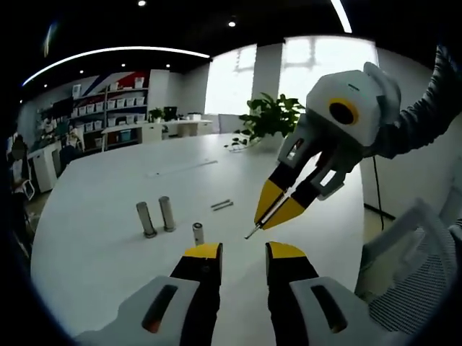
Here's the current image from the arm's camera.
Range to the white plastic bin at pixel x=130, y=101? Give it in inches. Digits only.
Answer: 136.1
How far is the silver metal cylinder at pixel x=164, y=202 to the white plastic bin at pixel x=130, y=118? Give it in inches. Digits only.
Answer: 203.1
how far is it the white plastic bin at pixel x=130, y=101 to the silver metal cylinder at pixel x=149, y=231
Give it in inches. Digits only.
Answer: 207.1
